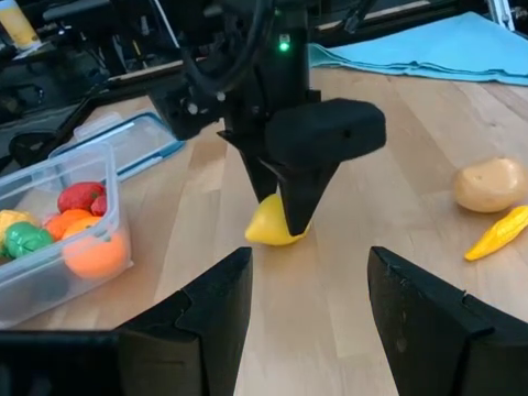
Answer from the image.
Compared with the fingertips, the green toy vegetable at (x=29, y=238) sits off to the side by 0.227 m to the left.
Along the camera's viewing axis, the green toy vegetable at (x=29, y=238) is 0.303 m out.
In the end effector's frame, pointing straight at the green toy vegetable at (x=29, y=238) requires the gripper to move down.
